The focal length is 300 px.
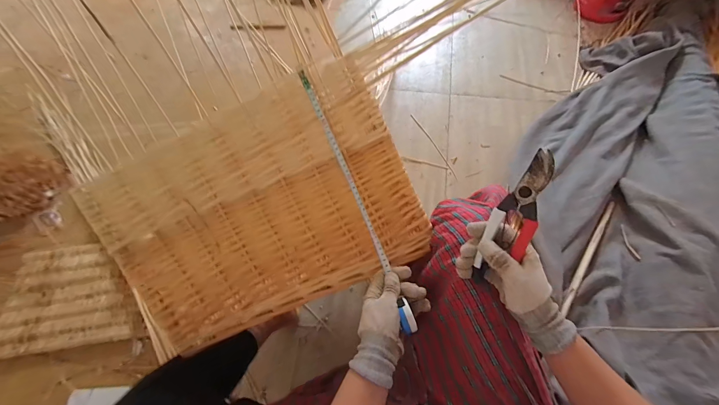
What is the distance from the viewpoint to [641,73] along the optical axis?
42.76 inches

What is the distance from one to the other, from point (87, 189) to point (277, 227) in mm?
322

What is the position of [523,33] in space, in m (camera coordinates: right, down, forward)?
(0.747, -0.771, 1.381)

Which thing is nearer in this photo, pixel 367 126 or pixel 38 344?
pixel 367 126

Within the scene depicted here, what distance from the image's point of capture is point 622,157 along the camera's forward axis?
3.201 ft

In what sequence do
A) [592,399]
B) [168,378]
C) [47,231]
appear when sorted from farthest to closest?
[47,231]
[168,378]
[592,399]

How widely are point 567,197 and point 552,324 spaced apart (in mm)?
689

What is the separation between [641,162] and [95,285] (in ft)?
6.014

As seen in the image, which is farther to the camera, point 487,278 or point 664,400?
point 664,400

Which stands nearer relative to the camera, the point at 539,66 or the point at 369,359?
the point at 369,359

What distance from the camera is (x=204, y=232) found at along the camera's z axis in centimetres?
53.2

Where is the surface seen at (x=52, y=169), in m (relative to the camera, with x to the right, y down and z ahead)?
(-1.129, -0.122, 1.113)

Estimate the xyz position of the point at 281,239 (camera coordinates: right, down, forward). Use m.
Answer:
(-0.140, 0.067, 0.541)

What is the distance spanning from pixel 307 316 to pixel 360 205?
1.745ft

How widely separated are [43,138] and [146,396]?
1278mm

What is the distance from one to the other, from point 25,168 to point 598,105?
203.5 centimetres

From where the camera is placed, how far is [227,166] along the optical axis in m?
0.514

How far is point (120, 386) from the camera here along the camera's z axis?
87.3 cm

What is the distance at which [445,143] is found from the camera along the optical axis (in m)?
1.160

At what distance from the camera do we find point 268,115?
0.502 metres

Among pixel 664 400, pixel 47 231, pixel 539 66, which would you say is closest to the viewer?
pixel 664 400

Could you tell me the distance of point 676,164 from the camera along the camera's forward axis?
94.0 centimetres

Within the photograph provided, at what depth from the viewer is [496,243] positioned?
413 millimetres
